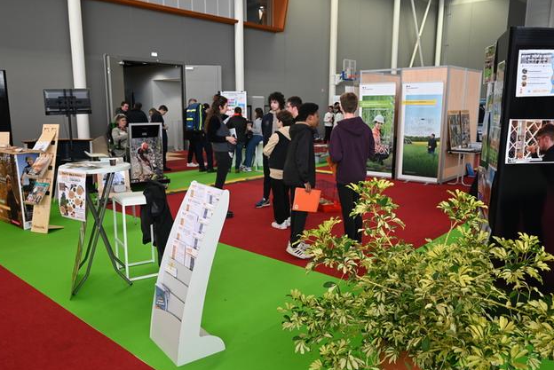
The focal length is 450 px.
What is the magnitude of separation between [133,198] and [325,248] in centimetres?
200

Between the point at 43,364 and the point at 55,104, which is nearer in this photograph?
the point at 43,364

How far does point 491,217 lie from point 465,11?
19865mm

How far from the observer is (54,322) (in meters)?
3.07

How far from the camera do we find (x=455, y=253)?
1.93 meters

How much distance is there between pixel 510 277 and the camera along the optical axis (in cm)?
187

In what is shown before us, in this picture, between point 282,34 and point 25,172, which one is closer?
point 25,172

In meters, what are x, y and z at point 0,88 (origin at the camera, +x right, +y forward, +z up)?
(-3.78, 6.02, 1.32)

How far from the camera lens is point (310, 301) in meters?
1.95

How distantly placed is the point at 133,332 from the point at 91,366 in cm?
41

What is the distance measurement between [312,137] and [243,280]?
1417mm

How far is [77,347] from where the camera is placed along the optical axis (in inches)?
109

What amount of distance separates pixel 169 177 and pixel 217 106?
11.1 ft

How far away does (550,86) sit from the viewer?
3.05 metres

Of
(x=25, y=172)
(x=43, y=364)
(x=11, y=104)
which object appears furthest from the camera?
(x=11, y=104)

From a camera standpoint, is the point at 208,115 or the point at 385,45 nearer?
the point at 208,115

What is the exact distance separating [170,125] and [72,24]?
5.00 meters

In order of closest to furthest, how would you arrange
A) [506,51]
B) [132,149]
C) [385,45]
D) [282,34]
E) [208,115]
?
[506,51] → [208,115] → [132,149] → [282,34] → [385,45]

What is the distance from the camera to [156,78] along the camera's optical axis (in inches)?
564

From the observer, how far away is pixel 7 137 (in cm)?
595

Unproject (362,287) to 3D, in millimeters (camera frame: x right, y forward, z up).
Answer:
(377, 1963, -449)

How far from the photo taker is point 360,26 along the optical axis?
57.3 feet

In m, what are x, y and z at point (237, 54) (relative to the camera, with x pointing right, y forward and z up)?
(-1.17, 13.14, 3.85)
